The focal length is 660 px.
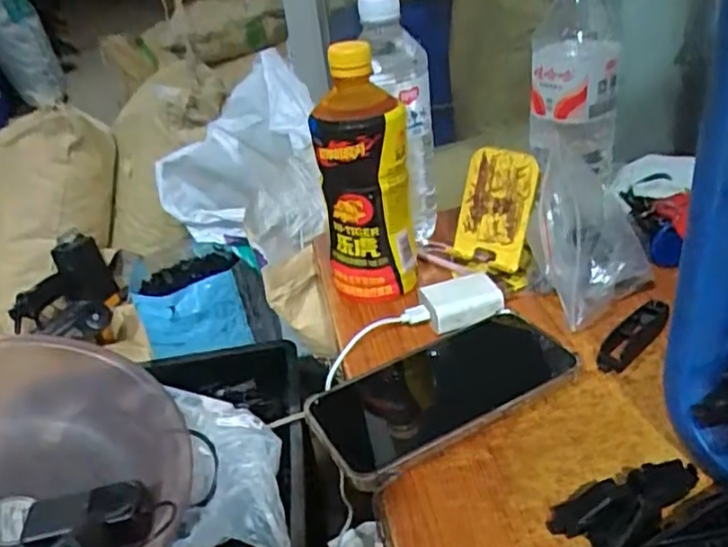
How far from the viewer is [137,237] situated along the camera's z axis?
1.43m

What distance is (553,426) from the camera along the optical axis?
397 mm

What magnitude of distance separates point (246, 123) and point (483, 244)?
598 mm

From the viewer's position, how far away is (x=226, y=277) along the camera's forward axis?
38.32 inches

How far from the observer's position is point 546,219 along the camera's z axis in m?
0.46

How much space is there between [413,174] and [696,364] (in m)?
0.29

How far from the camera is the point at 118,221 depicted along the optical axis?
4.654 feet

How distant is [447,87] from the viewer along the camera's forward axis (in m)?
1.70

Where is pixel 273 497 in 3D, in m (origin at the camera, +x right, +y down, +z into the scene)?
(-0.103, 0.256, 0.758)

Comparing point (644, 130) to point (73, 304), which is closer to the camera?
point (644, 130)

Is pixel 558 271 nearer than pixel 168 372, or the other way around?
pixel 558 271

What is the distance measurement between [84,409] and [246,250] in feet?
1.05

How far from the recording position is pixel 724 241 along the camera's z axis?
0.31 meters

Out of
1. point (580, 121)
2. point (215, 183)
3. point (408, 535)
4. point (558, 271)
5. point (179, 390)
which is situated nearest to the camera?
point (408, 535)

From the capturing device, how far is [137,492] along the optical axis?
75.3cm

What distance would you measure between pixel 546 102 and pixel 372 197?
17.2 centimetres

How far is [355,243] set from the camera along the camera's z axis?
19.84 inches

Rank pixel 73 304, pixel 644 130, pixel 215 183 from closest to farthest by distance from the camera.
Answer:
pixel 644 130, pixel 215 183, pixel 73 304

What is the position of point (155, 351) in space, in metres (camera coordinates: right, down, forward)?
(-0.316, 0.118, 1.003)

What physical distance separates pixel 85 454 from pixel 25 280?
23.00 inches

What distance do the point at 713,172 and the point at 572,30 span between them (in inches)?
10.47

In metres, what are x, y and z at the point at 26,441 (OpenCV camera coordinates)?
(-0.443, 0.220, 0.869)

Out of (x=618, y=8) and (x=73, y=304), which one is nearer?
(x=618, y=8)
